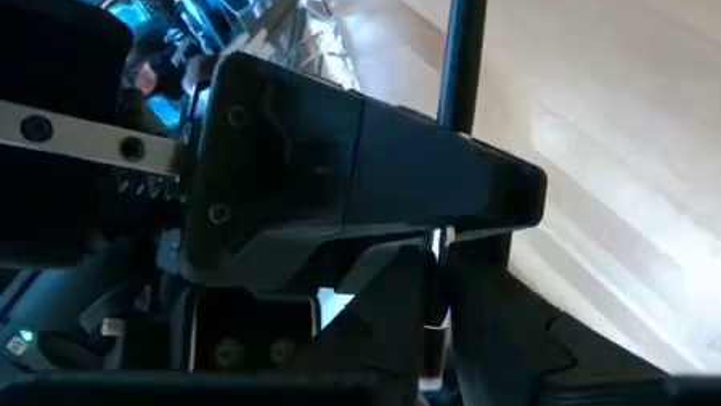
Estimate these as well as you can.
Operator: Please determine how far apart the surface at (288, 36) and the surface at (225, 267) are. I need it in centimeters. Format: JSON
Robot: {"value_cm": 39.8}
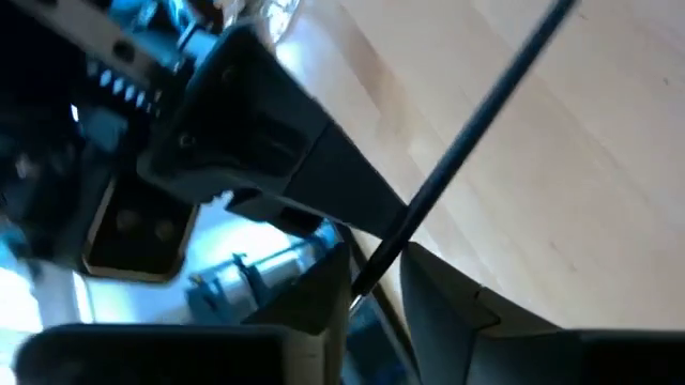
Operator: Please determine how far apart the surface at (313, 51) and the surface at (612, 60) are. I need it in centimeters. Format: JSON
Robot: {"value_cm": 35.0}
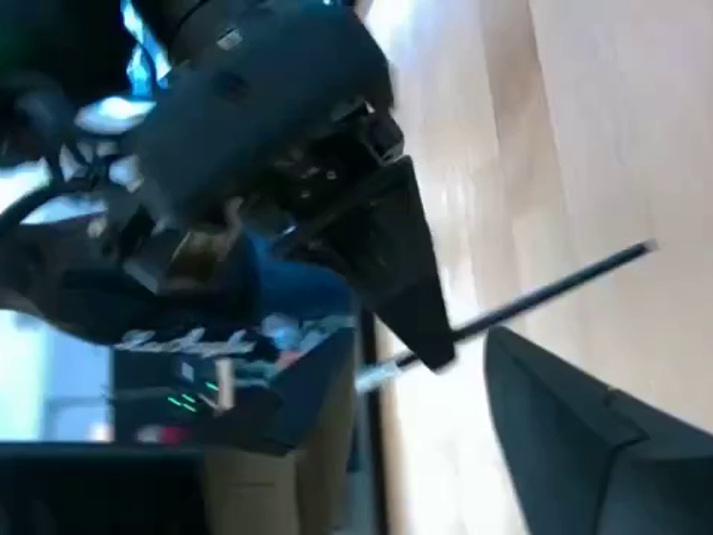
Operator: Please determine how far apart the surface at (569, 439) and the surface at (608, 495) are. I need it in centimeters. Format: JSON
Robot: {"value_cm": 1.0}
